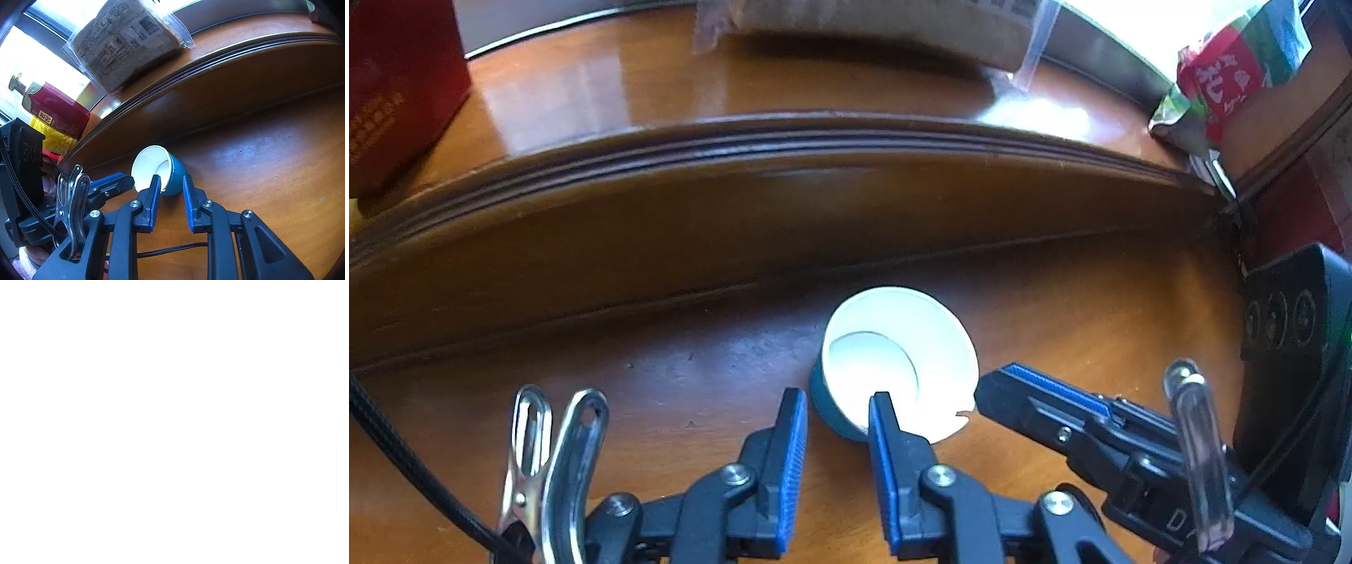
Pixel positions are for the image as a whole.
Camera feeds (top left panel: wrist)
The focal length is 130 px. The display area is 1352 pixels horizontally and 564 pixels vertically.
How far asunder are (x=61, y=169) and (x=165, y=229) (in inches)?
22.49

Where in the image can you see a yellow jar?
(54,140)

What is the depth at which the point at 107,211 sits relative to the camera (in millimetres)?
241

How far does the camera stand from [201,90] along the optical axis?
0.412 ft

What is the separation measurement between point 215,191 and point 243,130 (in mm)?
83

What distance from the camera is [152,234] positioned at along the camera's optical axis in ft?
0.54

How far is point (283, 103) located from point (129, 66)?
8.13 inches

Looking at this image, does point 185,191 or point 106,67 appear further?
point 106,67

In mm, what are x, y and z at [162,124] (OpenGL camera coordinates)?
(-14, 27, -178)

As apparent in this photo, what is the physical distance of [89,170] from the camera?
36.6 centimetres

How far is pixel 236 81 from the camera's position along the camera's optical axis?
0.11m

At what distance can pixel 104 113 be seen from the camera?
19.3 centimetres

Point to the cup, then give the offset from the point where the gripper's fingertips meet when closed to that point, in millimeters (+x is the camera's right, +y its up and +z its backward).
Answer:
(178,172), offset (5, 4, -21)

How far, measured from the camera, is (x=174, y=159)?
15.0 centimetres

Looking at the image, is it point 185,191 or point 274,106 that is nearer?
point 185,191

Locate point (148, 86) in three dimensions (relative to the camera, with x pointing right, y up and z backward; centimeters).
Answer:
(-2.7, 6.4, -13.6)

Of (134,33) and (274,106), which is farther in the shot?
(274,106)

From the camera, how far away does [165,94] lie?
0.434 ft

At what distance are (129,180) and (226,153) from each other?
0.12 m
